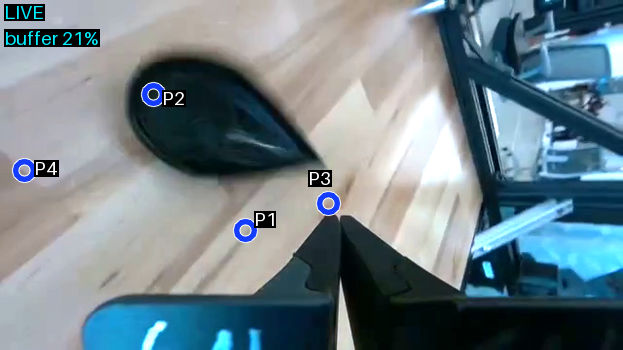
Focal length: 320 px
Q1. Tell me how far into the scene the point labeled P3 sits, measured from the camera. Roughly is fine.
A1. 21 centimetres

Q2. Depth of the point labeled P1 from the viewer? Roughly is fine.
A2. 16 centimetres

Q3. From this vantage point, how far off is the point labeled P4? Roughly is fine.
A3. 9 centimetres

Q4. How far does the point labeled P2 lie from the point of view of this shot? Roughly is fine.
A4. 12 centimetres

